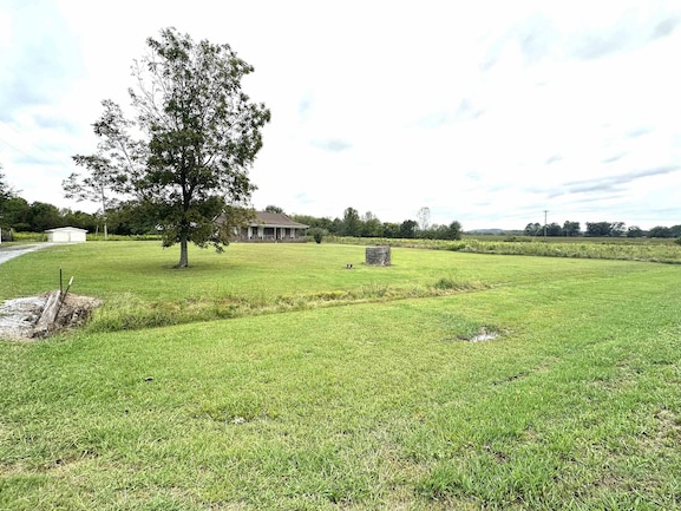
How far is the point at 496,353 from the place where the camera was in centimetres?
571

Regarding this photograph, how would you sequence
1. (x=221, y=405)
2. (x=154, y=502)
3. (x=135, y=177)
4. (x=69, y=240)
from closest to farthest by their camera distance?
(x=154, y=502) → (x=221, y=405) → (x=135, y=177) → (x=69, y=240)

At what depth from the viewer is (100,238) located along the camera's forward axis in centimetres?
4816

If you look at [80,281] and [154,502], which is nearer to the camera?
[154,502]

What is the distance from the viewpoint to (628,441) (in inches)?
113

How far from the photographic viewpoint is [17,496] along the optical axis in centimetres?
235

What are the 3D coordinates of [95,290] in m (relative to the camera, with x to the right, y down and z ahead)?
(-7.77, 1.12, 10.72)

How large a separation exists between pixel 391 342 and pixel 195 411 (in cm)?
367

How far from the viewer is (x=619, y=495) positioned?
7.43 feet

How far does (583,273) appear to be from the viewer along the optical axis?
758 inches

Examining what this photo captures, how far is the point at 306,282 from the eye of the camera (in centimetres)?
1376

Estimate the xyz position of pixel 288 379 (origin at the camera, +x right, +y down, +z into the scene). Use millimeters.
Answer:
(-696, 1666, 4526)

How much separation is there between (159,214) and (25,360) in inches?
536

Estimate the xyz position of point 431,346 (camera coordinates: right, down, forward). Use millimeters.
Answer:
(1658, 1658, 6102)

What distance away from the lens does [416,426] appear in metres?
3.29

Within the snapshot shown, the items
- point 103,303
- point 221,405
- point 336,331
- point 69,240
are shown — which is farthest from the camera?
point 69,240

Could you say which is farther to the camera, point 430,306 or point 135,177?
point 135,177

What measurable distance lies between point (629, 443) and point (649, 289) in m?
13.8

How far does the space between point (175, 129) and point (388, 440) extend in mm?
18711

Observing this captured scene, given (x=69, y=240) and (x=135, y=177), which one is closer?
(x=135, y=177)

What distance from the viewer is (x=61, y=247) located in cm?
3007

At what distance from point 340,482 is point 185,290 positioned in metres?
10.3

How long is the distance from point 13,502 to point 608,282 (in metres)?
19.2
